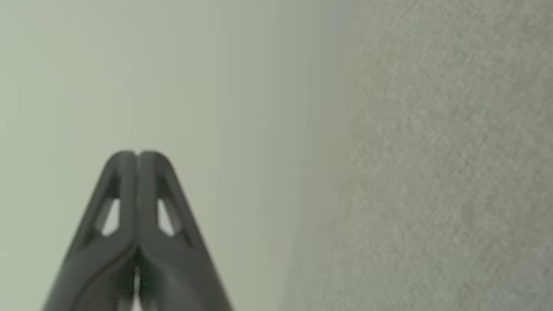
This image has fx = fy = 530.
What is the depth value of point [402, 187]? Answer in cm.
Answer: 29.7 cm
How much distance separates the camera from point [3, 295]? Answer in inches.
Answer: 37.0 in
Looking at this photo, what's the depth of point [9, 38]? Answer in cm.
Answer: 63.3 cm
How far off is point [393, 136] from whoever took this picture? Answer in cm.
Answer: 30.8 cm
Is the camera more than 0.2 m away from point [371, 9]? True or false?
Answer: true
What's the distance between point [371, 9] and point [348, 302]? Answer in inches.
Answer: 7.5 in
